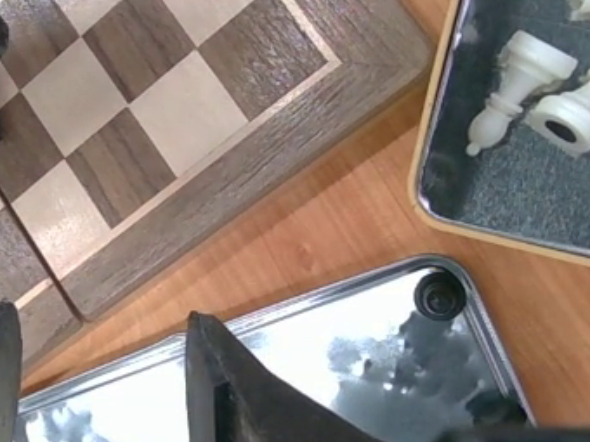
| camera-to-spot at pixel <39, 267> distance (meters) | 0.255 |
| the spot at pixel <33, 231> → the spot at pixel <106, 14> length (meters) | 0.080 |
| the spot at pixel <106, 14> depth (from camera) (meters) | 0.249 |
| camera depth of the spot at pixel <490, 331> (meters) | 0.247 |
